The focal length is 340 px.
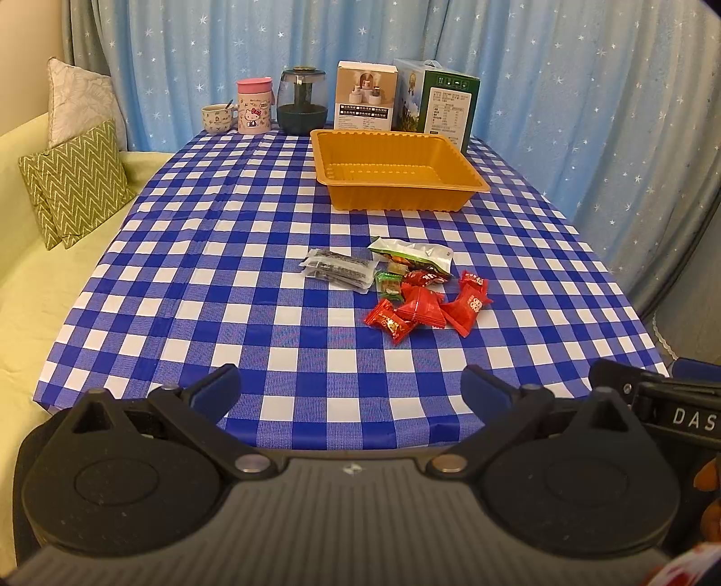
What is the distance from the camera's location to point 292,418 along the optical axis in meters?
0.267

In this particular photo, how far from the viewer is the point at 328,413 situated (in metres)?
0.274

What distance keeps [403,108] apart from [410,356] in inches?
24.39

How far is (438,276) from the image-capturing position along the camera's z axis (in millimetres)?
402

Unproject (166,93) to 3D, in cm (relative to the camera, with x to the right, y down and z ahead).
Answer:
(-73.3, -76.4, 102.7)

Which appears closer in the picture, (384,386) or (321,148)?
(384,386)

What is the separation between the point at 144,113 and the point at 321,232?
3.947 ft

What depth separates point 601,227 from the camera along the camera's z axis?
97.1cm

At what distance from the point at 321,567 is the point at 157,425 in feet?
0.208

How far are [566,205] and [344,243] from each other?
3.345 feet

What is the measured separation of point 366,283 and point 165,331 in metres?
0.228

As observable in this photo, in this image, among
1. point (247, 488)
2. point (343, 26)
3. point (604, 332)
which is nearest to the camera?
point (247, 488)

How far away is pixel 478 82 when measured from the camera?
57.3cm

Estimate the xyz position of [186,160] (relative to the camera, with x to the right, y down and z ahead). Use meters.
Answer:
(-0.352, -0.267, 0.621)

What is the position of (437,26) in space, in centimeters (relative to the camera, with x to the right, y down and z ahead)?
(24.7, -74.5, 73.1)

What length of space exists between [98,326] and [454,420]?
390 mm

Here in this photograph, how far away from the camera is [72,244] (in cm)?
89.4

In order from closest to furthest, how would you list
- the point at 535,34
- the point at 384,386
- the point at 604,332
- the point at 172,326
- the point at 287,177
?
the point at 384,386 → the point at 172,326 → the point at 604,332 → the point at 287,177 → the point at 535,34

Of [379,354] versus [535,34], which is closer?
[379,354]

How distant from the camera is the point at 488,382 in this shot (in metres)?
0.105

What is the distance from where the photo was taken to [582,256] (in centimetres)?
48.5

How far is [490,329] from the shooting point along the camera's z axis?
35.7 centimetres

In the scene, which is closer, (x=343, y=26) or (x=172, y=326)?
(x=172, y=326)
